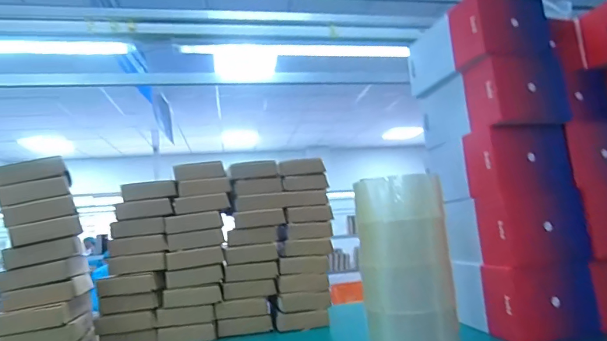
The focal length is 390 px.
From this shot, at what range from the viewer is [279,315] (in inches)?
23.16

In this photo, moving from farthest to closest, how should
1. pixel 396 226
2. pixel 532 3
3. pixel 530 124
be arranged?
1. pixel 532 3
2. pixel 530 124
3. pixel 396 226

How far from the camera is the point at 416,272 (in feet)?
1.432

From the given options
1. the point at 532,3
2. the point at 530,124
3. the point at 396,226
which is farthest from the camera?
the point at 532,3

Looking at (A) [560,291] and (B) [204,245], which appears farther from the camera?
(B) [204,245]

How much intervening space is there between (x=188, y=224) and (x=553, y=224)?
487mm

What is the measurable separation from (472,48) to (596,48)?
9.72 inches

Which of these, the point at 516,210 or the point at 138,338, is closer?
the point at 516,210

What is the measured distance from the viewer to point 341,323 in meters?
0.596

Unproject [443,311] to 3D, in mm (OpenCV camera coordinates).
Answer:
(157, 158, 437)

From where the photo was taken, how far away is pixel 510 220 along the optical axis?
1.522ft

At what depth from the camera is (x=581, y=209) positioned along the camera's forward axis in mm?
477

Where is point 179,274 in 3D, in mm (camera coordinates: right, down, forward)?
(-180, 151, 564)

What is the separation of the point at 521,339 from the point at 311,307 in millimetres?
281

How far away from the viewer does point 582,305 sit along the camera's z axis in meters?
0.459

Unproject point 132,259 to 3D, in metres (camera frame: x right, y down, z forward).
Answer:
(-0.242, 0.127, 0.550)

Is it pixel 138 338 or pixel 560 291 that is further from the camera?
pixel 138 338

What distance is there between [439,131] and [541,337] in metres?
0.308

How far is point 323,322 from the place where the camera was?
0.595 metres

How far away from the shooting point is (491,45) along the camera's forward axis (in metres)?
0.505

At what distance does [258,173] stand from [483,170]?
342 millimetres

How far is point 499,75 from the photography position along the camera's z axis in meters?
0.498

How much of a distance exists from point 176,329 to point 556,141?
0.576 metres
